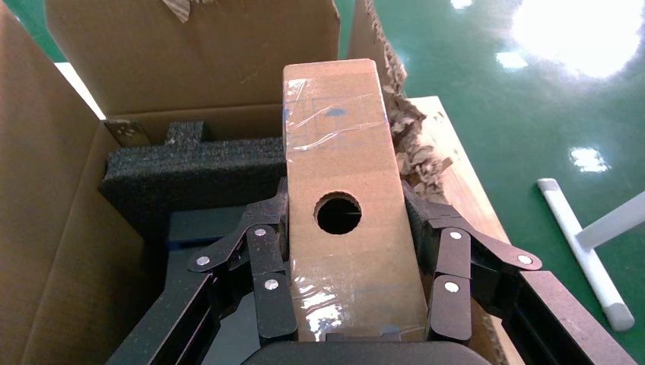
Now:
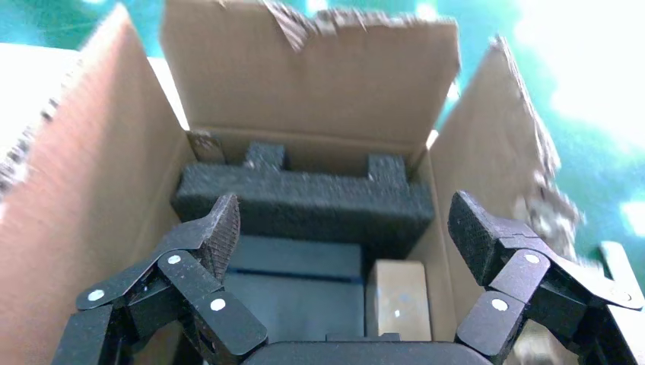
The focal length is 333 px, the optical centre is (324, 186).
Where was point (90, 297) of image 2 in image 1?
on the gripper
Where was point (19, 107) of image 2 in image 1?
out of view
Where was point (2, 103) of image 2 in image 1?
out of view
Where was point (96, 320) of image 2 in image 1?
on the gripper
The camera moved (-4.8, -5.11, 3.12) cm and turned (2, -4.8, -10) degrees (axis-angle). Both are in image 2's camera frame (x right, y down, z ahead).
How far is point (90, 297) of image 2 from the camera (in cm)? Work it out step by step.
Match in image 1: it moves with the camera, so can't triangulate
Depth by eye ≈ 8.5 cm
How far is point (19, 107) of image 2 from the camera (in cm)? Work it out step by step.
Match in image 1: out of view, so can't triangulate
Depth by eye ≈ 41.7 cm
